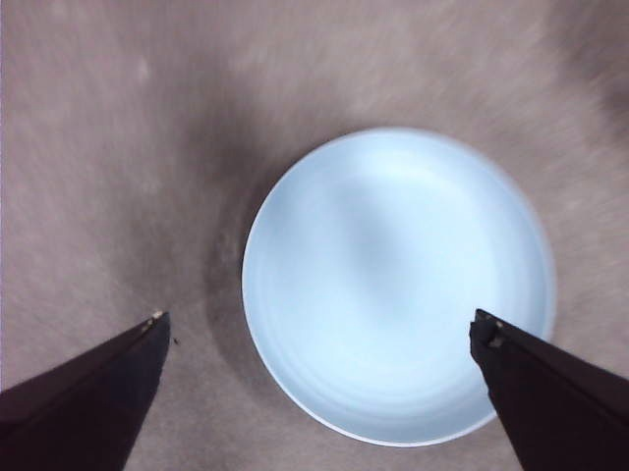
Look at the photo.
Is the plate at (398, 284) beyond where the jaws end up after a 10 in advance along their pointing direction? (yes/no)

No

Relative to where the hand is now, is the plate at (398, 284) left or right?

right

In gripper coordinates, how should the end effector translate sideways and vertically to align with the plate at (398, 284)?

Right 2.1 in, then down 2.7 in

